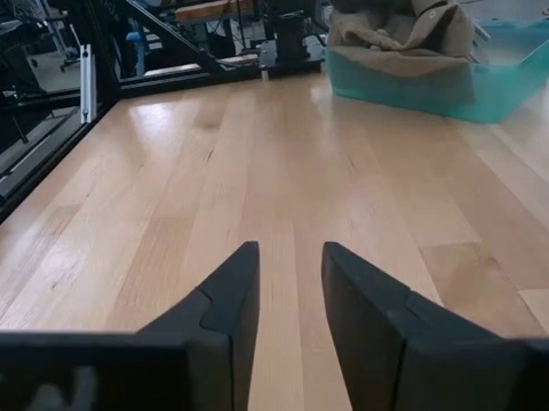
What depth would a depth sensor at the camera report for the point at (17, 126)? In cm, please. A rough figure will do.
67
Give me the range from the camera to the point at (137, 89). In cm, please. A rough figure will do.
73
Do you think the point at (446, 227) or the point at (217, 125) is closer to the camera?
point at (446, 227)
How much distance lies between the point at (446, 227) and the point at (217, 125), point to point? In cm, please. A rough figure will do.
35
